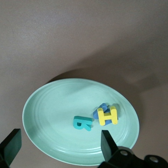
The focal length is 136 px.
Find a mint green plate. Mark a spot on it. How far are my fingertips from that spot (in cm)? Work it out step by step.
Where the fingertips would meet: pixel (61, 136), depth ≈ 16.4 cm
Mint green plate: pixel (55, 111), depth ≈ 25.2 cm
Forward = object depth - fingertip depth = 25.2 - 16.4 = 8.8 cm
Right of the fingertips ≈ -1.7 cm
Down from the fingertips ≈ -1.3 cm
Total distance = √(forward² + right² + down²) = √(8.8² + (-1.7)² + (-1.3)²) = 9.1 cm
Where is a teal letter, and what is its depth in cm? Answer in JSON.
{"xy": [82, 123], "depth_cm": 24.3}
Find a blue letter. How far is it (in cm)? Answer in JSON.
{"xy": [95, 115], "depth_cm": 23.0}
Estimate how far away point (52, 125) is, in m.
0.27
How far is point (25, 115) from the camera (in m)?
0.24
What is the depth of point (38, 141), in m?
0.27
